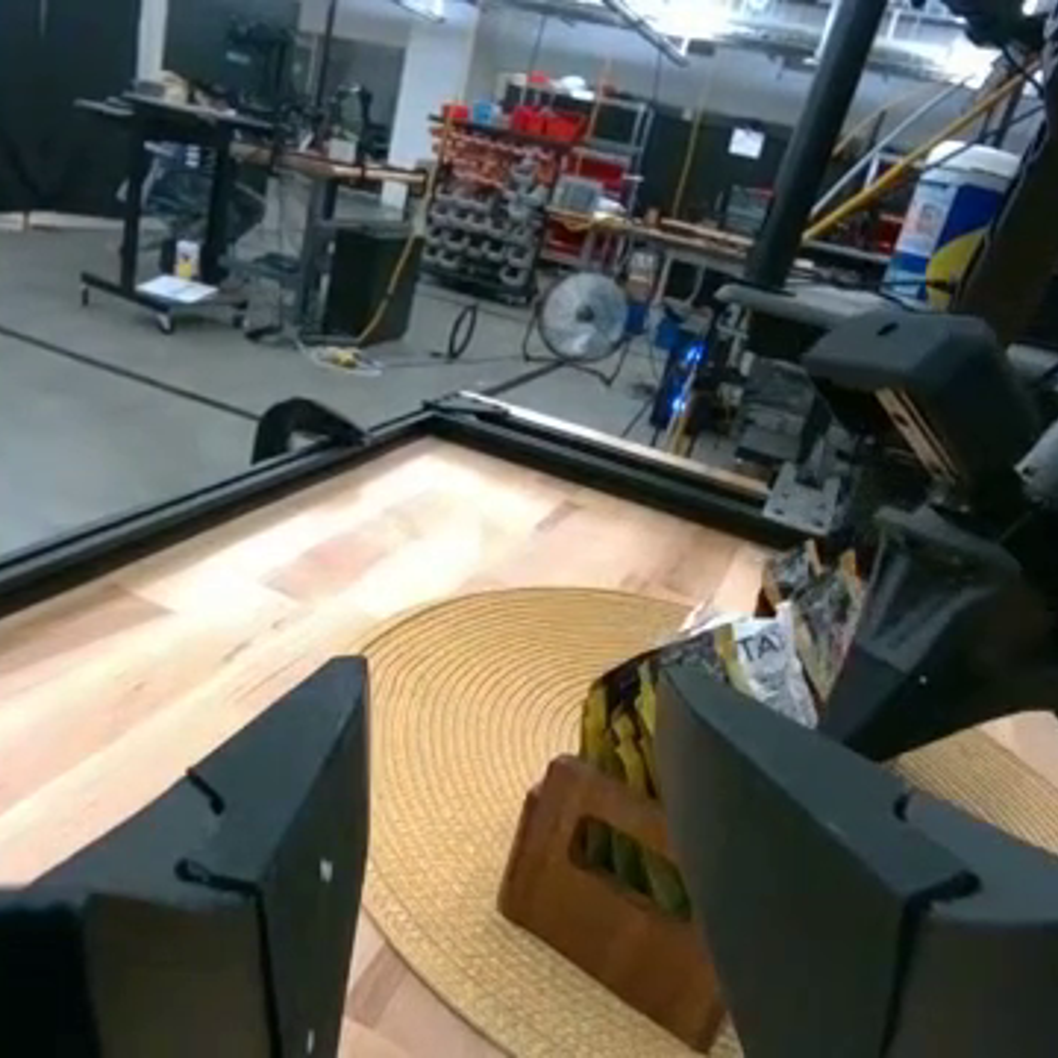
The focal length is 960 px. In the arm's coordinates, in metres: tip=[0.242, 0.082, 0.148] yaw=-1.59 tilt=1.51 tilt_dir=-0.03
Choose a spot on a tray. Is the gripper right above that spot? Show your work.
Tray: at (595, 853)
Where the gripper would land: below the image
Gap right in the image ≈ 0.060 m
Gap up in the image ≈ 0.124 m
Image right, in the arm's axes = (cos(yaw), sin(yaw)) = (cos(-1.59), sin(-1.59)) = (-0.019, -1.000)
Image up, in the arm's axes = (-sin(yaw), cos(yaw)) = (1.000, -0.019)
Move = gap right × image right + gap up × image up = 0.060 × (-0.019, -1.000) + 0.124 × (1.000, -0.019) = (0.123, -0.062) m
Goal = tip + move = (0.242, 0.082) + (0.123, -0.062) = (0.365, 0.020) m
Distance to move = √(0.123² + (-0.062)²) = 0.138 m
Lined up (within 0.02 m)? 0.138 ≥ 0.02, so no
